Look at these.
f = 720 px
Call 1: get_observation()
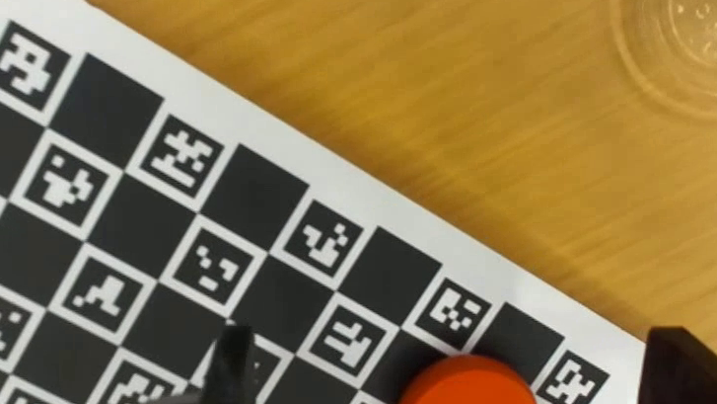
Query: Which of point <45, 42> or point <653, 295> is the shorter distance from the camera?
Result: Point <45, 42>.
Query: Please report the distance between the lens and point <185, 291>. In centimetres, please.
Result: Roughly 17.7 centimeters.
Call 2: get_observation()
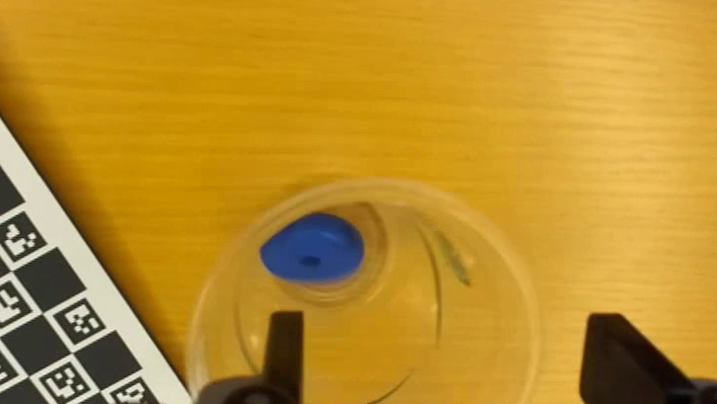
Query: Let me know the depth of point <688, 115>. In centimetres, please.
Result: Roughly 30.4 centimeters.
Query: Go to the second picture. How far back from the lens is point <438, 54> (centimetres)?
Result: Roughly 28.4 centimeters.
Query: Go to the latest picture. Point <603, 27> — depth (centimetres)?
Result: Roughly 29.2 centimeters.
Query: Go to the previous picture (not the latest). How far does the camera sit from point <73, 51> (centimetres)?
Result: Roughly 16.3 centimeters.
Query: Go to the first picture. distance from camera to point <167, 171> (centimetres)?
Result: Roughly 17.1 centimeters.
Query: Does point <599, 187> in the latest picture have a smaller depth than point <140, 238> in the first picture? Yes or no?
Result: No.
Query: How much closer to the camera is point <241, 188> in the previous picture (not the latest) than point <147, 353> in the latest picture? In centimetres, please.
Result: 10.8 centimeters.
